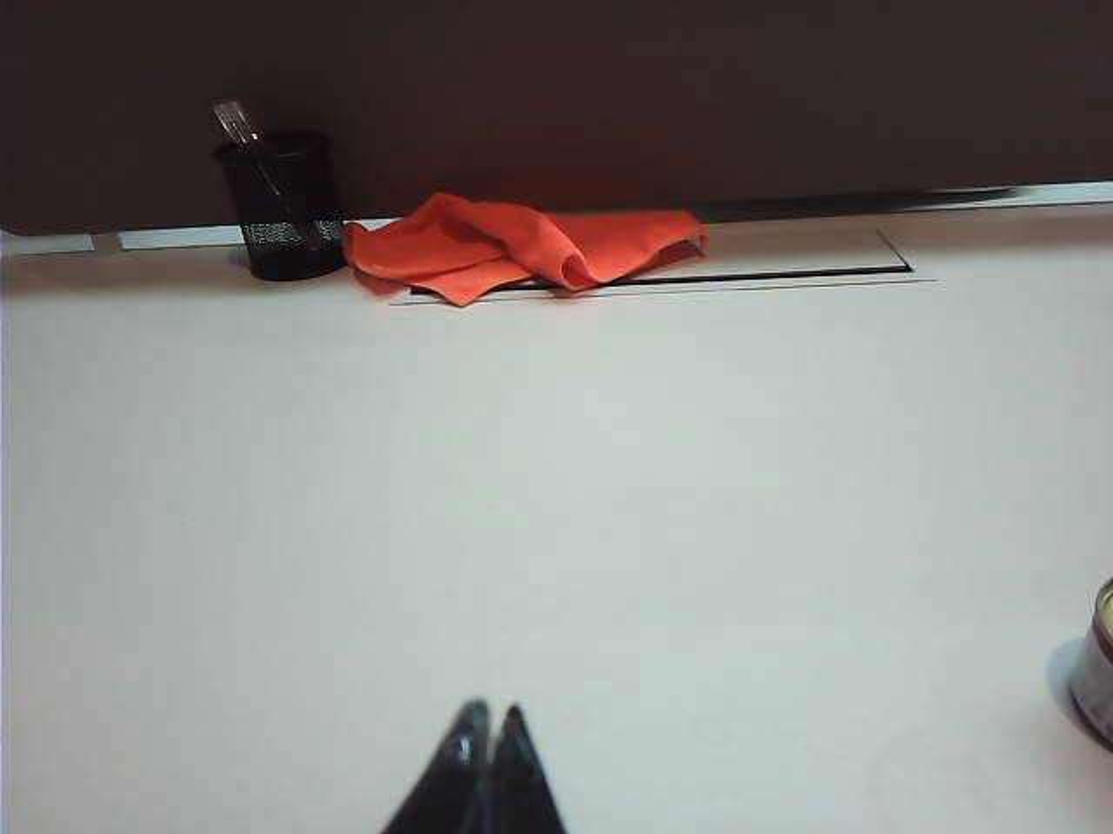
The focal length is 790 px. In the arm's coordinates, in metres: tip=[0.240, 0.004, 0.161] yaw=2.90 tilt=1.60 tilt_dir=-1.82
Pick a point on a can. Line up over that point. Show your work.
Can: at (1087, 690)
Where the gripper would land: below the picture
Error right in the picture: about 0.164 m
Error up in the picture: about 0.120 m
Picture right, in the arm's axes = (cos(yaw), sin(yaw)) = (cos(2.90), sin(2.90)) = (-0.971, 0.239)
Picture up, in the arm's axes = (-sin(yaw), cos(yaw)) = (-0.239, -0.971)
Move = error right * picture right + error up * picture up = 0.164 * (-0.971, 0.239) + 0.120 * (-0.239, -0.971) = (-0.188, -0.077) m
Target = tip + move = (0.240, 0.004) + (-0.188, -0.077) = (0.052, -0.073) m
Distance to move = sqrt((-0.188)^2 + (-0.077)^2) = 0.203 m
Lined up before the move (within 0.02 m)? 0.203 >= 0.02, so no
